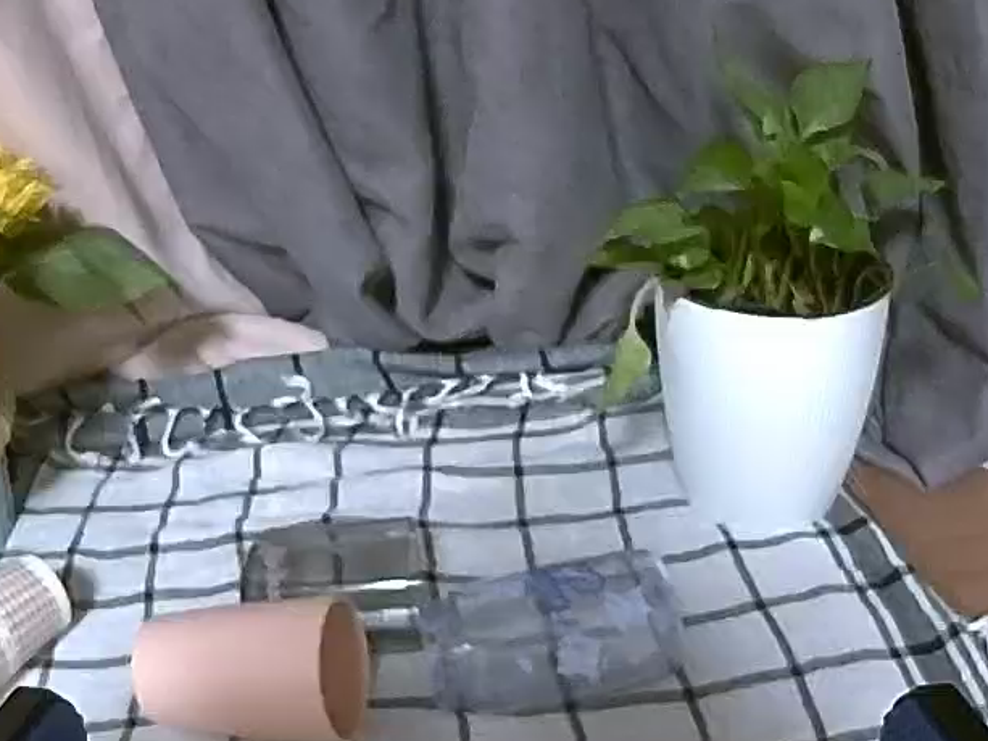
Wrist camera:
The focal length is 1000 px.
If this image were split down the middle into two tiles, which tile would lack the pink cup, right or left?
right

Is the white plant pot @ [767, 401] closest to the left or right edge of the photo?
right

